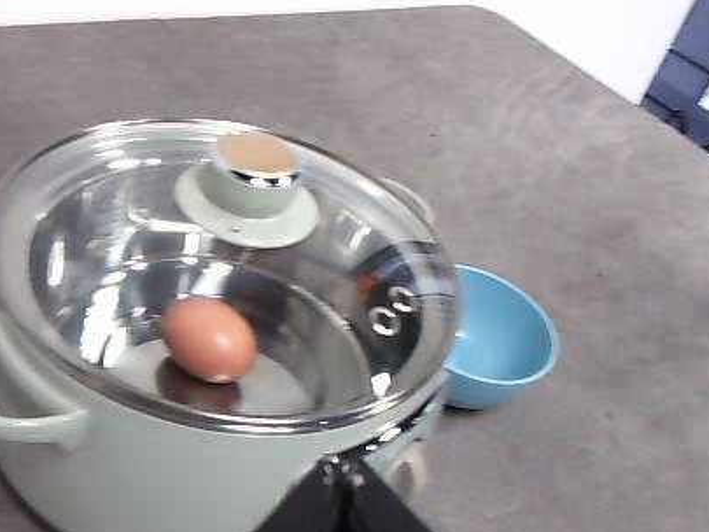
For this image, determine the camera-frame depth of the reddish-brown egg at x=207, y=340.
roughly 42.5 centimeters
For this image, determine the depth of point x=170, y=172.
roughly 46.3 centimeters
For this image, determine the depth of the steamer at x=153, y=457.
roughly 32.4 centimeters
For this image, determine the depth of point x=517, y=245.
roughly 73.4 centimeters
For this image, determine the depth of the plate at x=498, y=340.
roughly 58.0 centimeters
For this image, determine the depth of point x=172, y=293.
roughly 48.3 centimeters
